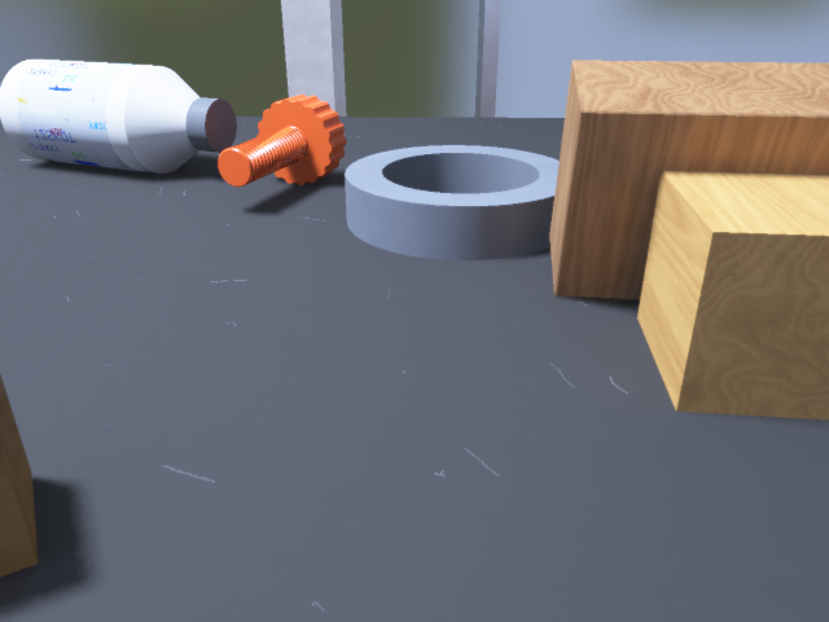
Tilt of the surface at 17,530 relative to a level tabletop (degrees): 90°
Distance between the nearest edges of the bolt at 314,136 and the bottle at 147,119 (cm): 2.1 cm
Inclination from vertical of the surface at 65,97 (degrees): 29°
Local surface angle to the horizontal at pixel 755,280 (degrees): 90°
